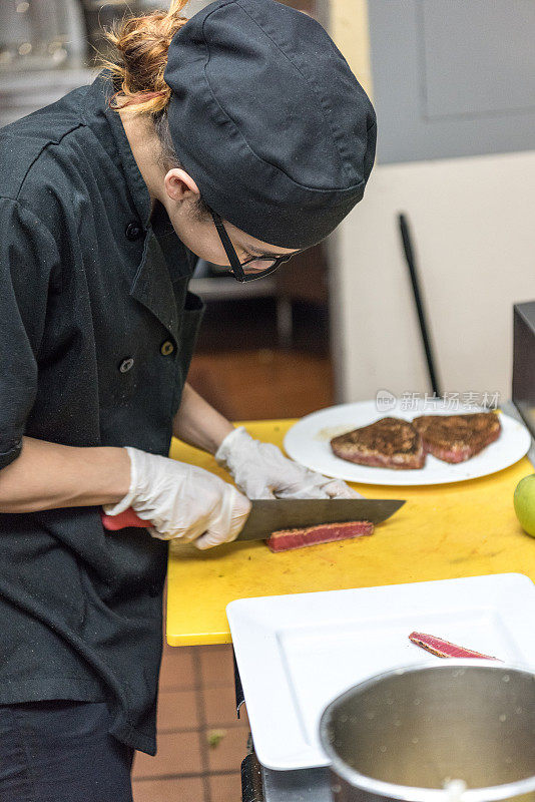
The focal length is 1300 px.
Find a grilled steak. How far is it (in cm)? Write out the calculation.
Location: (318, 534)
Endpoints: (266, 542), (373, 525)
Apparent size = √((373 - 266)² + (542 - 525)²) = 108 px
True size ≈ 13.0 cm
Depth = focal length · true size / apparent size = 1300 · 13.0 / 108 = 156.5 cm
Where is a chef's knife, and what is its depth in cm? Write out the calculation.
Location: (289, 513)
Endpoints: (102, 522), (403, 501)
Apparent size = √((403 - 102)² + (522 - 501)²) = 302 px
True size ≈ 36.4 cm
Depth = focal length · true size / apparent size = 1300 · 36.4 / 302 = 156.7 cm
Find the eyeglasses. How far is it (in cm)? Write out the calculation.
Location: (253, 261)
Endpoints: (209, 212), (270, 274)
Apparent size = √((270 - 209)² + (274 - 212)²) = 87 px
True size ≈ 9.7 cm
Depth = focal length · true size / apparent size = 1300 · 9.7 / 87 = 144.9 cm
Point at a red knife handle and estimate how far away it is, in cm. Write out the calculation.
Location: (122, 520)
Endpoints: (102, 520), (148, 520)
Apparent size = 148 - 102 = 46 px
True size ≈ 5.3 cm
Depth = focal length · true size / apparent size = 1300 · 5.3 / 46 = 149.8 cm
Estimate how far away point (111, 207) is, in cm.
144.9
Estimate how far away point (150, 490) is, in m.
1.49
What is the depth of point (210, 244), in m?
1.45
